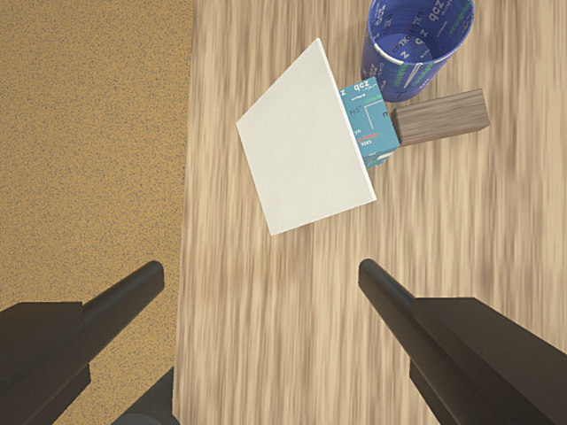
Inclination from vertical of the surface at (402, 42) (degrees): 90°
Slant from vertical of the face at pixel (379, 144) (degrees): 90°
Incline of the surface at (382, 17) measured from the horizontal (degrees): 88°
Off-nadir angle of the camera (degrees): 9°
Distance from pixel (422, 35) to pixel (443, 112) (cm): 8 centimetres
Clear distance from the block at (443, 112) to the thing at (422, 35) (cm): 1 centimetre
